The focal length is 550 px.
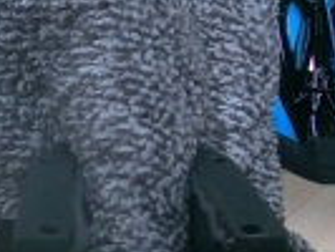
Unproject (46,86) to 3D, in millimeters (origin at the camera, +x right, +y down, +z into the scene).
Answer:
(-20, -6, 88)

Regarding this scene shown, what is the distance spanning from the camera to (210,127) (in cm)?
9.7

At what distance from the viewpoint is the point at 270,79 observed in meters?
0.10

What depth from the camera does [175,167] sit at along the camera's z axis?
8.7 cm

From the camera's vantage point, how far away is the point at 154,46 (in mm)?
89

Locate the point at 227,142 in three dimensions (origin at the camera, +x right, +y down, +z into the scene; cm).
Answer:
(1.0, 0.3, 9.8)

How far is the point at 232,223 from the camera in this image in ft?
0.24

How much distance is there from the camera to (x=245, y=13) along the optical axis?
10.1 cm

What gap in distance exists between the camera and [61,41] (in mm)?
86

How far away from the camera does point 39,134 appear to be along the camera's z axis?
90mm

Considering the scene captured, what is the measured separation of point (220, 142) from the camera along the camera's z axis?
0.318 feet

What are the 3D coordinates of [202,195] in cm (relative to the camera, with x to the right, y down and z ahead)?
(0.5, 1.0, 8.3)
